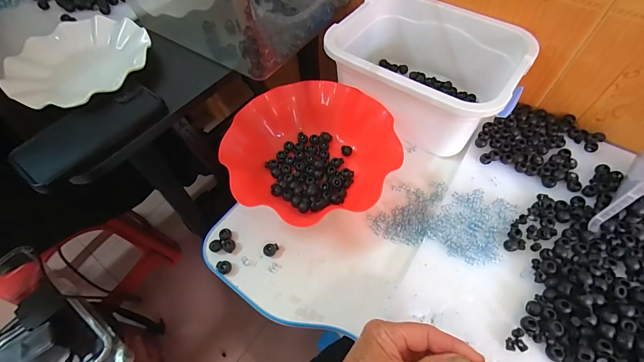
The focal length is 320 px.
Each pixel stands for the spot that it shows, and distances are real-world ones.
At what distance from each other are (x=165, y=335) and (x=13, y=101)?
78.0 centimetres

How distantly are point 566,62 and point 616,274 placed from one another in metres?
0.281

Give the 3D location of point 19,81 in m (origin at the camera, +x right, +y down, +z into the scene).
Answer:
(-0.399, -0.131, 0.422)

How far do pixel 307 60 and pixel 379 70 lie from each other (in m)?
0.258

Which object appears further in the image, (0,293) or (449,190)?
(0,293)

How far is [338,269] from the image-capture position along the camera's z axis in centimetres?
39.0

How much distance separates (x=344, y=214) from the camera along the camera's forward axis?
1.385ft

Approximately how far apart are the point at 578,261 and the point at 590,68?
259mm

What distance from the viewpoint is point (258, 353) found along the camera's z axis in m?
0.930

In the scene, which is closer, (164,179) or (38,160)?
(38,160)

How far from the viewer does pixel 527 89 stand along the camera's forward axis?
499 millimetres

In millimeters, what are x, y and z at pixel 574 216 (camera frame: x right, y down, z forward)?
(310, 43, 392)

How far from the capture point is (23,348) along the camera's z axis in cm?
60.3

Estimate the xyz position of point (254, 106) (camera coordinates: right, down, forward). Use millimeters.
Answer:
(-98, -108, 461)

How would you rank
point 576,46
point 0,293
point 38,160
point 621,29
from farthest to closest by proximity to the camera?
point 0,293 > point 576,46 > point 621,29 > point 38,160

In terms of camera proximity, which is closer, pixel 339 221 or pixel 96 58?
pixel 339 221

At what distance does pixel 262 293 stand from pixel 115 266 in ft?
3.103

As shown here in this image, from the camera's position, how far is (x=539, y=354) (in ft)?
1.058

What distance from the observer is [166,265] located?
102.7 centimetres

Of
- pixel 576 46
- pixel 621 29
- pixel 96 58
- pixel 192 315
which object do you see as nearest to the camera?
pixel 621 29

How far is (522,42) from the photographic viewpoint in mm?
424

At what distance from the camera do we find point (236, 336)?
93.9 centimetres

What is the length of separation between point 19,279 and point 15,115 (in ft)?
1.687
